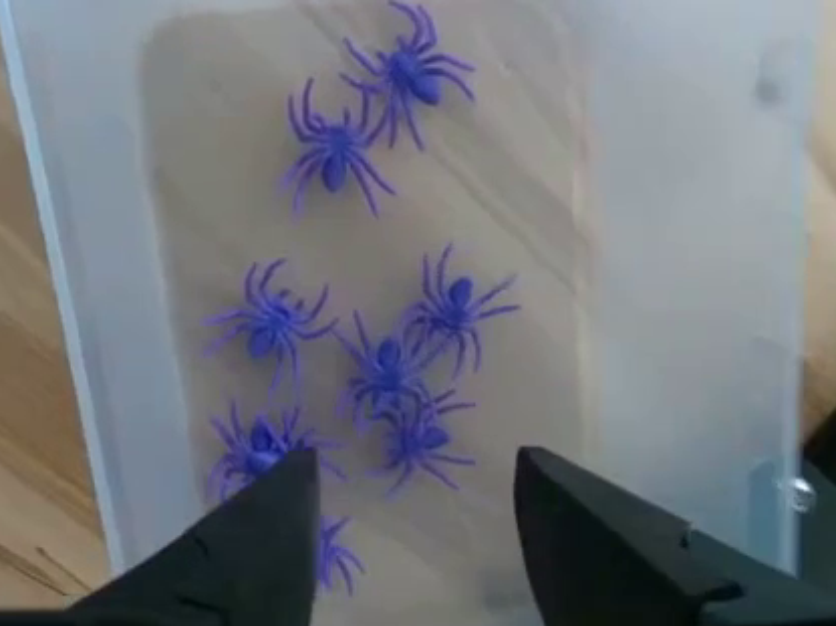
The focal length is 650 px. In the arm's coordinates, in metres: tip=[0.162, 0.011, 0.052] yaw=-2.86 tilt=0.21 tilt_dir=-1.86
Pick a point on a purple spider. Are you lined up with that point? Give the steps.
Purple spider: at (413, 69)
Spot straight below the gripper: (379, 383)
Offset right in the image: about 0.008 m
Offset up in the image: about 0.080 m
Image right, in the arm's axes = (cos(yaw), sin(yaw)) = (cos(-2.86), sin(-2.86)) = (-0.961, -0.278)
Image up, in the arm's axes = (-sin(yaw), cos(yaw)) = (0.278, -0.961)
Move = offset right * image right + offset up * image up = 0.008 * (-0.961, -0.278) + 0.080 * (0.278, -0.961) = (0.015, -0.079) m
New position = tip + move = (0.162, 0.011) + (0.015, -0.079) = (0.177, -0.068) m
Length of the move = sqrt(0.015^2 + (-0.079)^2) = 0.080 m
Lined up (within 0.02 m)? 0.080 >= 0.02, so no
